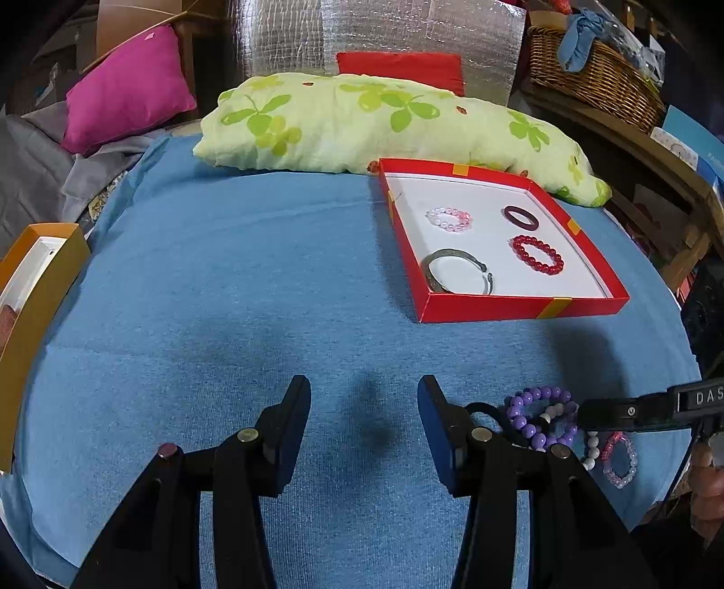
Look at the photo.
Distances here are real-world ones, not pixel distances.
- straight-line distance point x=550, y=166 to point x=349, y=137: 35.1 centimeters
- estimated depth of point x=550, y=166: 35.6 centimeters
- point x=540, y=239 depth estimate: 29.1 centimeters
